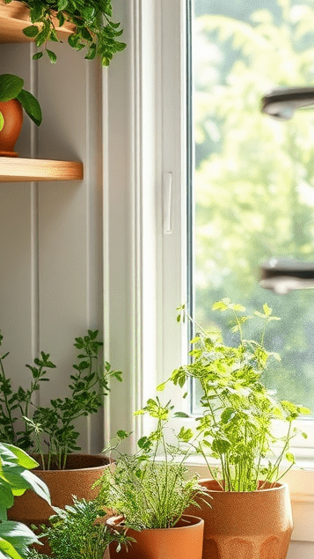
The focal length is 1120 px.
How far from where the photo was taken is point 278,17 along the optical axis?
3128 millimetres

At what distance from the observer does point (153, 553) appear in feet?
8.86

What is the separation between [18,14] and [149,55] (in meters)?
0.46

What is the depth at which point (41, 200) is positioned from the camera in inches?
126

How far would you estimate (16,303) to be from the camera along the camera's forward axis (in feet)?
10.6

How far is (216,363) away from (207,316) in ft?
1.20

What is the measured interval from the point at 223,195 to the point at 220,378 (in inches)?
23.0

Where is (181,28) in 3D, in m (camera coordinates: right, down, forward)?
(0.07, -0.71, 3.20)

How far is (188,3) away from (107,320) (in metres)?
0.94

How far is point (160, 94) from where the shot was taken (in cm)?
323

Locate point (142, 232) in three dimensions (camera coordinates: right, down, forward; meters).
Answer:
(-0.04, -0.13, 3.13)

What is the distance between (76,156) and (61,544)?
44.0 inches

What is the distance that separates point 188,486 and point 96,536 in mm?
279

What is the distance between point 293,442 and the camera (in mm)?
3127

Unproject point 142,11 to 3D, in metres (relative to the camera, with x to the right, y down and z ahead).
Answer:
(-0.04, -0.74, 3.12)

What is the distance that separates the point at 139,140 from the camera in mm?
3122

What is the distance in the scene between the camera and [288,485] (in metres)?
2.98

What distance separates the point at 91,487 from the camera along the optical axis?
2.86 m
